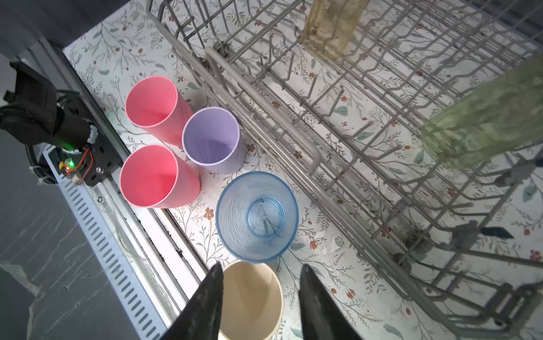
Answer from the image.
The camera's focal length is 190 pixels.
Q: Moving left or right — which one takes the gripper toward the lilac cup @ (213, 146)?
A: left
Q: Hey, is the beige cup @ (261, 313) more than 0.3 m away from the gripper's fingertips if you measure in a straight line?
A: No.
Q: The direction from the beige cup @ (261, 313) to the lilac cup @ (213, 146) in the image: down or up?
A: up
